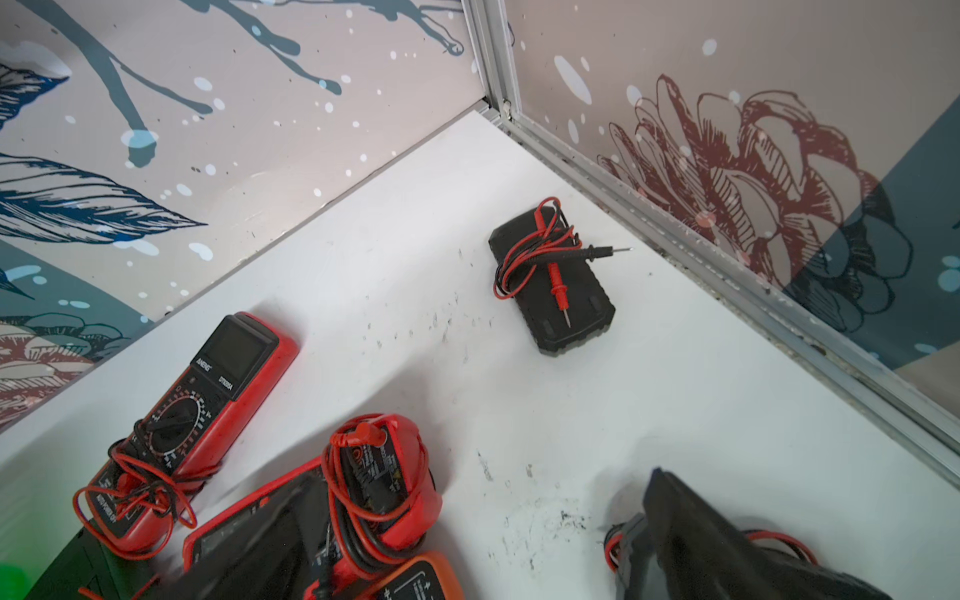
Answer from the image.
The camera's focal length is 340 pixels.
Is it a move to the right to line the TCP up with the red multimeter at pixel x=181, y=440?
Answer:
No.
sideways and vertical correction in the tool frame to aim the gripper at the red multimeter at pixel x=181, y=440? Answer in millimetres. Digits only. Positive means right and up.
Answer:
-262, -146
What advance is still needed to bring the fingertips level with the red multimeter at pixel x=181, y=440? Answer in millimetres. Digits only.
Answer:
144
